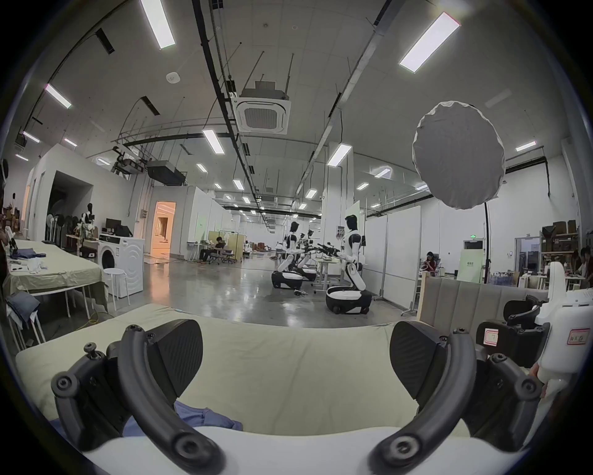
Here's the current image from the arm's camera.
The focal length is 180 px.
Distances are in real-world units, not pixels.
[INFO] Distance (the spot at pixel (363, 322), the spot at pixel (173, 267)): 541 centimetres
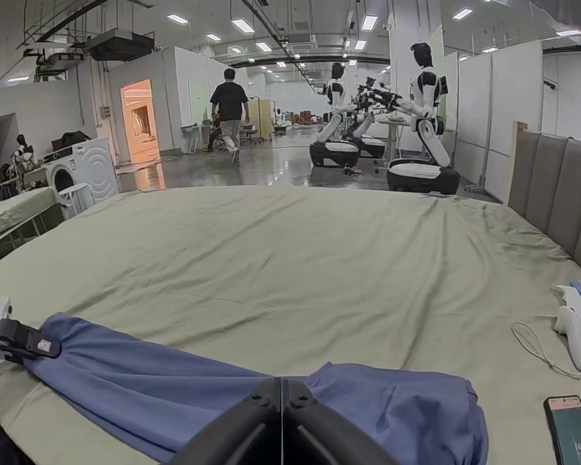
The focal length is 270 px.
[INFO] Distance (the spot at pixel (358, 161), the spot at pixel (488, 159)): 230 centimetres
